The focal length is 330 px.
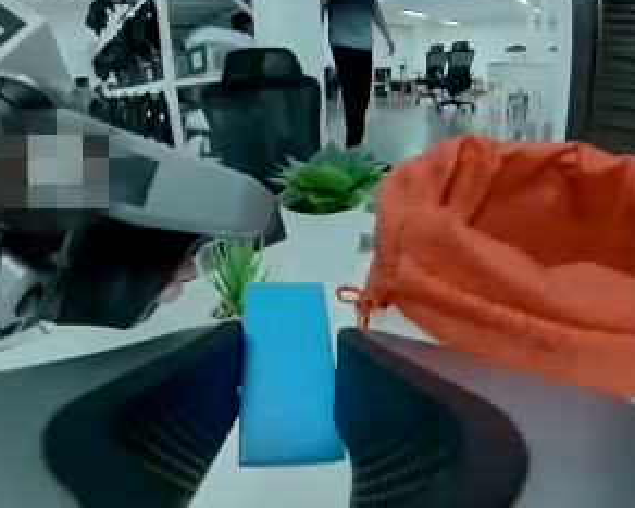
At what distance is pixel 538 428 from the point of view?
5.8cm

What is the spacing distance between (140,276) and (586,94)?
2837 mm

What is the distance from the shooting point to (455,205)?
0.21 meters

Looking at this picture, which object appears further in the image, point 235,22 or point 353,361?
point 235,22

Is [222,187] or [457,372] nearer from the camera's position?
[457,372]

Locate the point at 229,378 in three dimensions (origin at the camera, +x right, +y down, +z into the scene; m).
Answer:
(-0.029, 0.044, 0.113)

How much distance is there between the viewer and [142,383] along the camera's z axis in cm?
7.2

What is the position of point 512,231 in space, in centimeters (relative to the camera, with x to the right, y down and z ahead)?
(14.1, -1.1, 22.4)

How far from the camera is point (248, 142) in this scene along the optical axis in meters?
1.28

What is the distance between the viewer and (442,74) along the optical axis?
4054 mm

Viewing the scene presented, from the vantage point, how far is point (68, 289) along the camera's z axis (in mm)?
138

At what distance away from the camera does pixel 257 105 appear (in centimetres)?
123.2

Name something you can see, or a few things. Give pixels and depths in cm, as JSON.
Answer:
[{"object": "bag", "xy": [562, 255], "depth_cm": 21.4}, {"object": "blue block", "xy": [288, 374], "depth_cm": 12.0}]

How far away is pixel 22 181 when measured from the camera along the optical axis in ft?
0.32

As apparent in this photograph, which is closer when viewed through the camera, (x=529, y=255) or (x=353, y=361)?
(x=353, y=361)

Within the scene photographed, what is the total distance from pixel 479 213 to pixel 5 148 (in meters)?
0.27

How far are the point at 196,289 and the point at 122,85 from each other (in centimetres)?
219.7

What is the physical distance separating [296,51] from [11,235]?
1.51 m
